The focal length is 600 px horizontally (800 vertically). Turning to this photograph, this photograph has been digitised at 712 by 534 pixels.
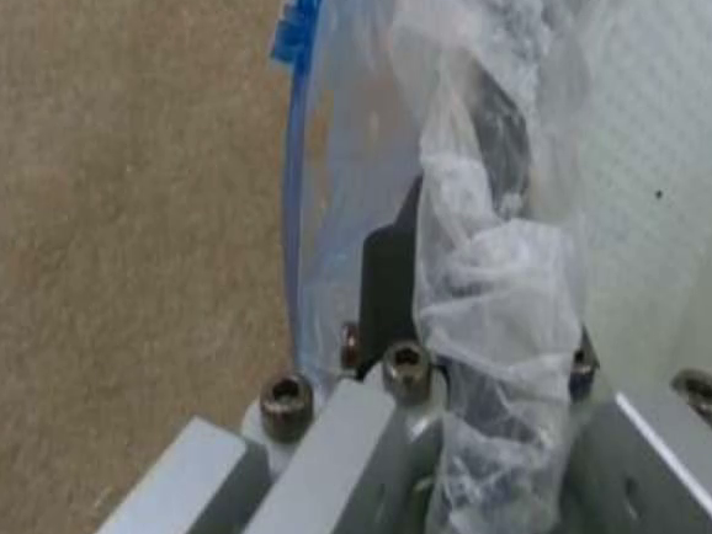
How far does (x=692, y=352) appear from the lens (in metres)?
0.17

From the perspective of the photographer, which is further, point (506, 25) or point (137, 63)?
point (137, 63)

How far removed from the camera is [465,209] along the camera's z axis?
0.328 ft

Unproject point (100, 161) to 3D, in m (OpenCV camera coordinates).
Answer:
(-0.172, -0.054, 0.412)

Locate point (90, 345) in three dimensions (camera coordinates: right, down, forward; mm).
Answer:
(-160, 35, 375)

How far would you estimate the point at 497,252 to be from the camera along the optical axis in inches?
3.78

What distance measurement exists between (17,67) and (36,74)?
13 mm

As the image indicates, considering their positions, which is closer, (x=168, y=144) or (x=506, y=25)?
(x=506, y=25)

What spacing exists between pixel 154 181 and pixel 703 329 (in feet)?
1.13

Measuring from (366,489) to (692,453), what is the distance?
43mm

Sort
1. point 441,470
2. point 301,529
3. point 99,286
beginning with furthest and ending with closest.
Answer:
point 99,286
point 441,470
point 301,529

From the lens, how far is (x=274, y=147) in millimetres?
431

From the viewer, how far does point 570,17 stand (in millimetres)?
104

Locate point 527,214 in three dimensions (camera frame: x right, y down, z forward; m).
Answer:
(0.029, -0.007, 0.101)

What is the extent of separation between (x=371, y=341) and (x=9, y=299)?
340 mm

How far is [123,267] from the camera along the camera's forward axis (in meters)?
0.39

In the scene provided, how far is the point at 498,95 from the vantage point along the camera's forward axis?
0.10 m

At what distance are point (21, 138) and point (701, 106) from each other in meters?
0.41

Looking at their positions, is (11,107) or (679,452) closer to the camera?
(679,452)

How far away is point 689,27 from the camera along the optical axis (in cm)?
13.3

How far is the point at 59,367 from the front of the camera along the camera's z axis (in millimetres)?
369

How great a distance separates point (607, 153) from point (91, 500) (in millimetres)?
315

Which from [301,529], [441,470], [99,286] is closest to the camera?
[301,529]
